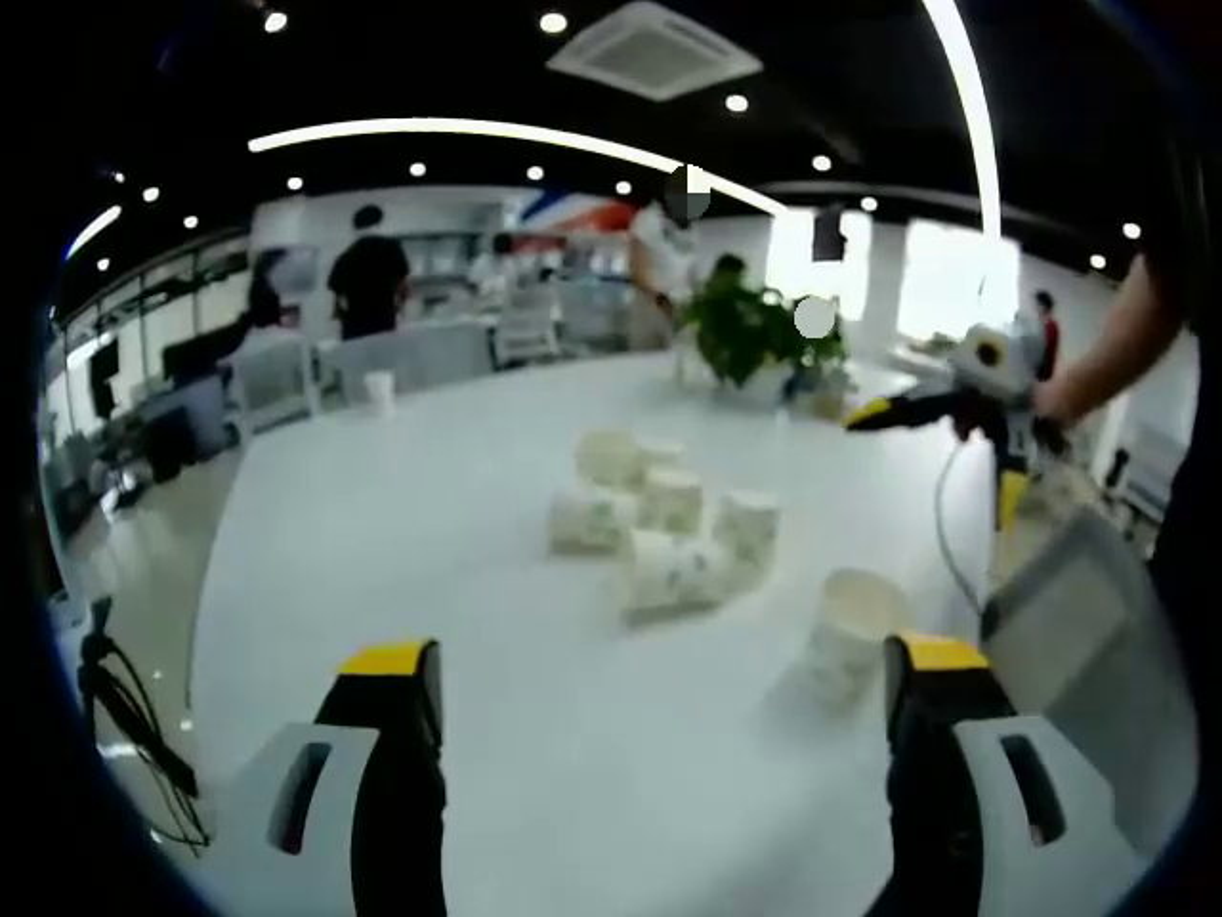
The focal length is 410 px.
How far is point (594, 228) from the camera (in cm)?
481.2
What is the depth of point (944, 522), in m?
0.48
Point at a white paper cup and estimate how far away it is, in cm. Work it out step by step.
Pixel: (592, 516)
Endpoints: (548, 518), (632, 518)
Span in pixels = 632 − 548 = 84 px
Physical span ≈ 8.2 cm
Depth = focal length × physical span ÷ span in pixels = 410 × 8.2 ÷ 84 = 40.0 cm
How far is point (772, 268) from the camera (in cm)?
492.5
